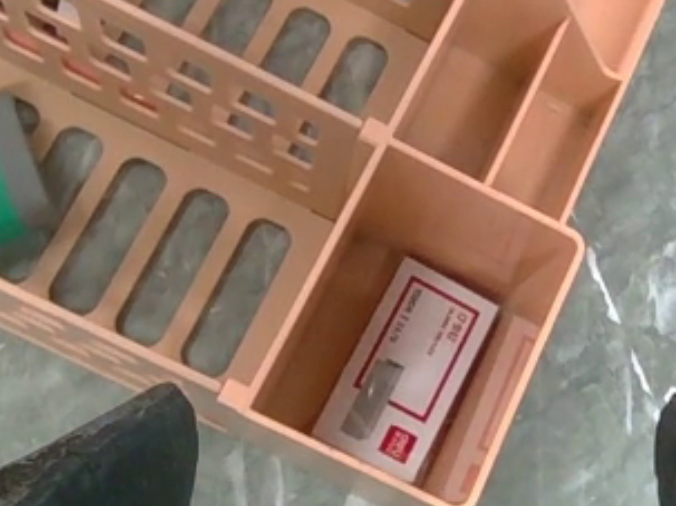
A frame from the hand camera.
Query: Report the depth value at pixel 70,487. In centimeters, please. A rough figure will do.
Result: 11cm
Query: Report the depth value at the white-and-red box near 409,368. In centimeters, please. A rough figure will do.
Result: 32cm
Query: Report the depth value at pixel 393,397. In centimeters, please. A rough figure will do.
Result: 32cm
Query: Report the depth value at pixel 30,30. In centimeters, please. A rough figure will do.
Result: 31cm
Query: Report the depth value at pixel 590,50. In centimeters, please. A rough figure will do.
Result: 32cm
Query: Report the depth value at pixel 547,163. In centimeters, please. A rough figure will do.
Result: 34cm
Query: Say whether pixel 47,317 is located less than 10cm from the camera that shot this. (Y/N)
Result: N
